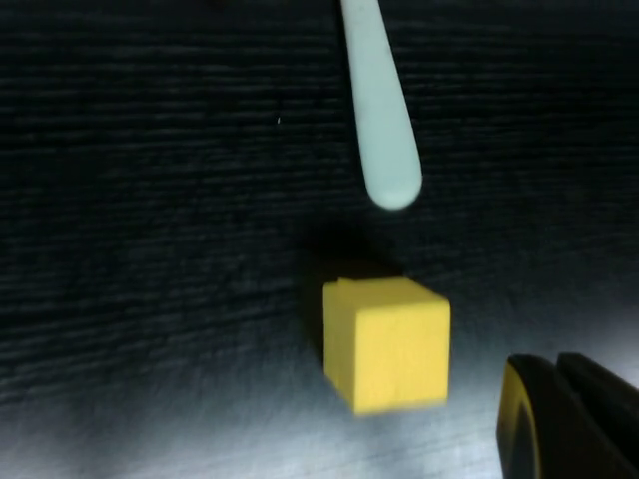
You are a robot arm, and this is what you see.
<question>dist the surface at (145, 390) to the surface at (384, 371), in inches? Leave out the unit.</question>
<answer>3.6</answer>
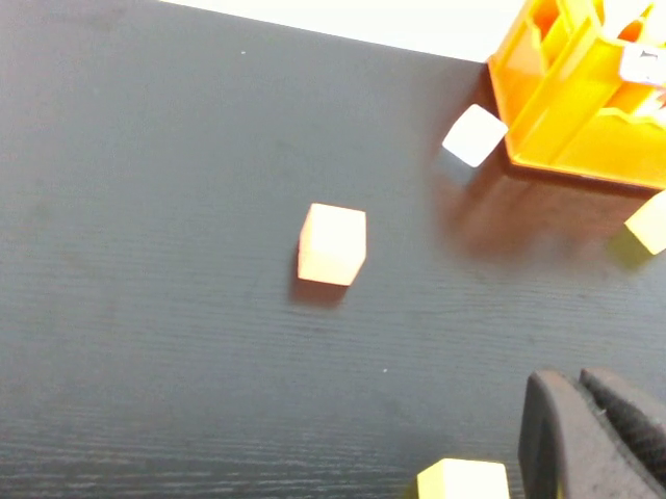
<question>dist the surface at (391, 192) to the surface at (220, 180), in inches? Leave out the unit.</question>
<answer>5.4</answer>
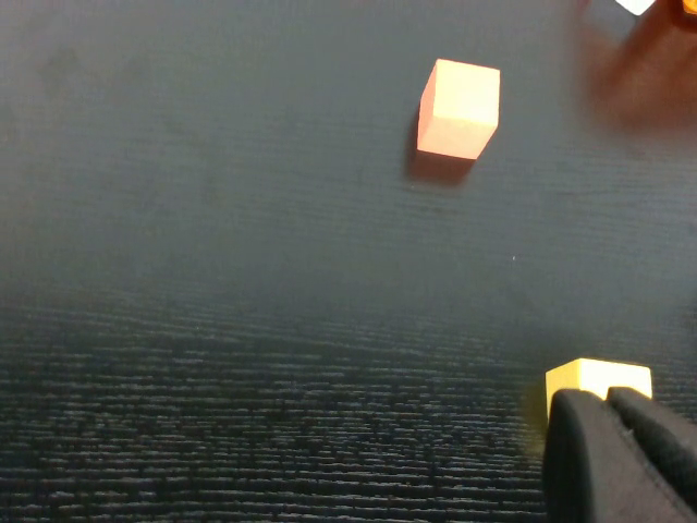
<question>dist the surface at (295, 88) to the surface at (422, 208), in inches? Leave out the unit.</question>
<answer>4.3</answer>
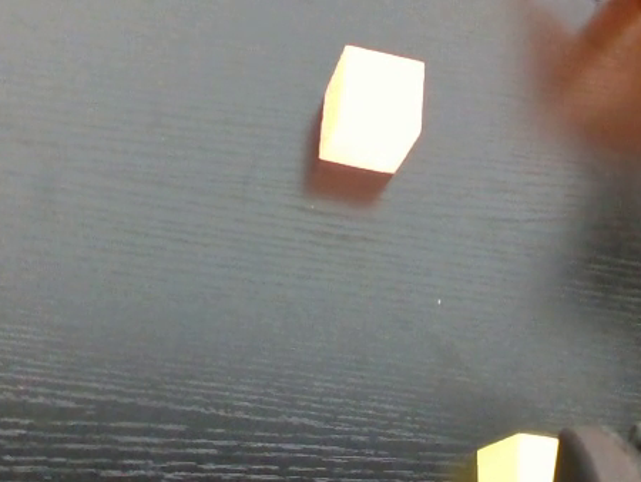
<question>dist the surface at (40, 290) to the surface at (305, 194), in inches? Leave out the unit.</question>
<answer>4.9</answer>
